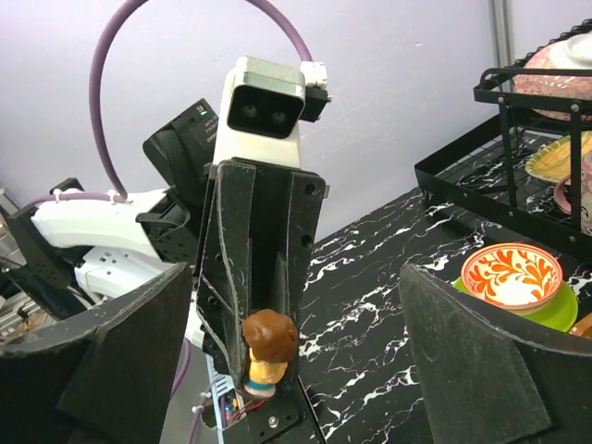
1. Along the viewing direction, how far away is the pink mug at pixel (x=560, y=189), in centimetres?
54.2 centimetres
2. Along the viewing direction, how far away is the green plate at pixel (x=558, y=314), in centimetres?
44.8 centimetres
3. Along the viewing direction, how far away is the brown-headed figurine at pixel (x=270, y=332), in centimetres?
15.5 centimetres
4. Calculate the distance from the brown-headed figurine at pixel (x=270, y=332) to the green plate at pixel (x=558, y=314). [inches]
17.7 inches
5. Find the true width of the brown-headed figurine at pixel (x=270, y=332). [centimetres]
2.1 centimetres
